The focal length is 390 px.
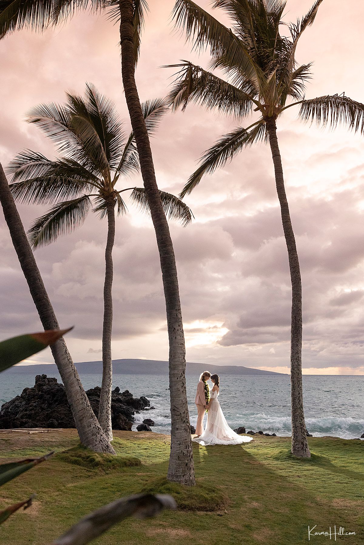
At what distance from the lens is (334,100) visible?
36.4 ft

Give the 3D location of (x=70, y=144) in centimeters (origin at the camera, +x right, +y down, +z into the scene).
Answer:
(-374, -430, 1319)

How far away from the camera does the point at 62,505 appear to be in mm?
6012

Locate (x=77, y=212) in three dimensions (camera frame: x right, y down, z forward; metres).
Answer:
(-3.83, -2.22, 14.48)

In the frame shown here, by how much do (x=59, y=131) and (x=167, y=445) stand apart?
10.5 metres

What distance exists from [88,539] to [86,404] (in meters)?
9.04

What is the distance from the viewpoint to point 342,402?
46.9 m

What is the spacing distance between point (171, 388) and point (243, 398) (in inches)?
1891

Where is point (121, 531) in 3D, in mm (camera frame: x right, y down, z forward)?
(-797, 3399, 5156)

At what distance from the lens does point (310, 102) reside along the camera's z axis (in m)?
11.3

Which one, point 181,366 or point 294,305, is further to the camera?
point 294,305

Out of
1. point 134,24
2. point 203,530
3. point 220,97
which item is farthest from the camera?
point 220,97

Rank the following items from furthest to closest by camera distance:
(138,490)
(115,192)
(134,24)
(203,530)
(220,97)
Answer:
(115,192)
(220,97)
(134,24)
(138,490)
(203,530)

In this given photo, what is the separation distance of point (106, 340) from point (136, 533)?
7309 millimetres

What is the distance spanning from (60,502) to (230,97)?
1057 centimetres

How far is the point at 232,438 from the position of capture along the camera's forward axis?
1260 centimetres

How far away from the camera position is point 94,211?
17109 millimetres

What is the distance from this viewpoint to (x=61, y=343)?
8609 mm

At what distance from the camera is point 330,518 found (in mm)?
5805

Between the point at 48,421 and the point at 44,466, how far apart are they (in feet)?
30.2

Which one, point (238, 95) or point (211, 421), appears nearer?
point (238, 95)

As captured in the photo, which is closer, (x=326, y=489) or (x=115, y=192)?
(x=326, y=489)

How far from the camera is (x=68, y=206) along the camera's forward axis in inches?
549
